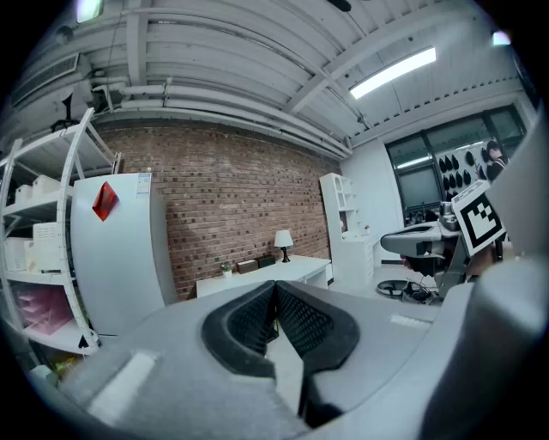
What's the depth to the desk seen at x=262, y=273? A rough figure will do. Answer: 121 cm
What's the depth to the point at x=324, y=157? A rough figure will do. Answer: 268 cm
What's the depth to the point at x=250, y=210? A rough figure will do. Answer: 152 cm
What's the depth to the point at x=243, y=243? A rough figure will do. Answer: 143 cm
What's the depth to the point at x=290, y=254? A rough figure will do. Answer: 177 cm
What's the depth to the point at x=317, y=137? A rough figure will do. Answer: 215 cm
